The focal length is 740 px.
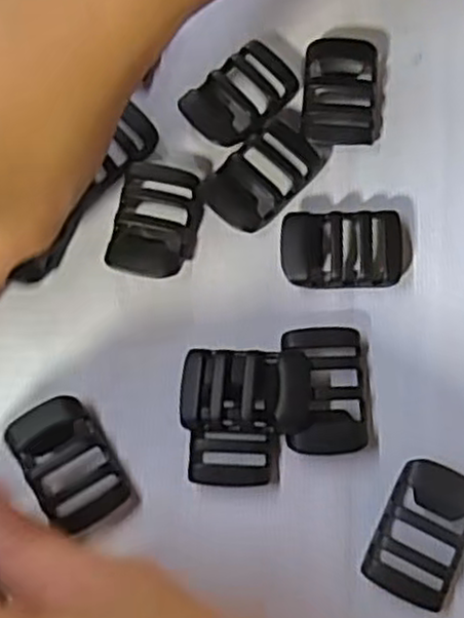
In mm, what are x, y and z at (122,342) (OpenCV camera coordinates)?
(-34, 10, 238)

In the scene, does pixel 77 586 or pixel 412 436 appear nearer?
pixel 77 586

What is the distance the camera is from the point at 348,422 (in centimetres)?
21.8

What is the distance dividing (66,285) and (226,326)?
54mm

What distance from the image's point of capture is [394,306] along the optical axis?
23.4cm

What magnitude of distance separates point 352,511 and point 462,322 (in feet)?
0.222

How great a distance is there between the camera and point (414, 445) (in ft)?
0.726

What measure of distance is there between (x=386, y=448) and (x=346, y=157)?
3.82 inches

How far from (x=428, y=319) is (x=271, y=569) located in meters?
0.089

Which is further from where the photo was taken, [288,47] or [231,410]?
[288,47]

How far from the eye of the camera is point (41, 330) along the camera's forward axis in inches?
9.48

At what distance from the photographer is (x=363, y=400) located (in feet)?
0.724

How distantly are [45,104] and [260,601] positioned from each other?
0.480 ft

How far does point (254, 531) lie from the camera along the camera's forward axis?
220mm

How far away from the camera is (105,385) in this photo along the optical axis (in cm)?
23.6

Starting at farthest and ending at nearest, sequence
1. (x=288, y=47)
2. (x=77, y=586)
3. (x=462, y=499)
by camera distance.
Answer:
(x=288, y=47) → (x=462, y=499) → (x=77, y=586)

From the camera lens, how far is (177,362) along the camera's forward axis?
23.6 centimetres

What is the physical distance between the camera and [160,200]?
0.795ft

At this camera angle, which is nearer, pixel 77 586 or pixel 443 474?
pixel 77 586

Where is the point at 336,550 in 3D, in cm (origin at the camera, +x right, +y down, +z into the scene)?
(3.1, 7.1, 21.7)

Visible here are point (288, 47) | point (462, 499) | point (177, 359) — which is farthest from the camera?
point (288, 47)

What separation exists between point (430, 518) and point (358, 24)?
0.169m

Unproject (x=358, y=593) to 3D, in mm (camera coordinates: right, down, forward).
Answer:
(37, 82, 213)
